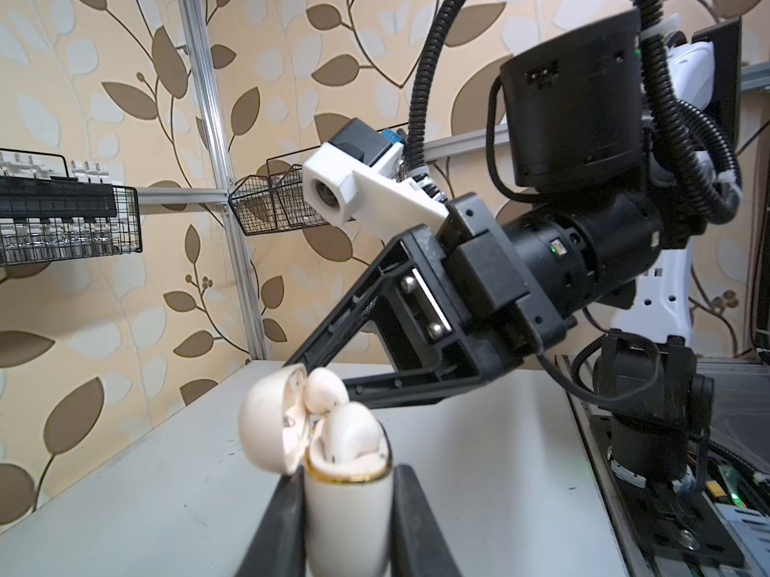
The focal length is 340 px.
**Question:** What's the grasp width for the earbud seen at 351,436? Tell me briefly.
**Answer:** The earbud seen at 351,436 has a width of 1.4 cm.

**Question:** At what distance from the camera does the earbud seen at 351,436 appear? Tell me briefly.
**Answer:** In camera coordinates, the earbud seen at 351,436 has a depth of 8.0 cm.

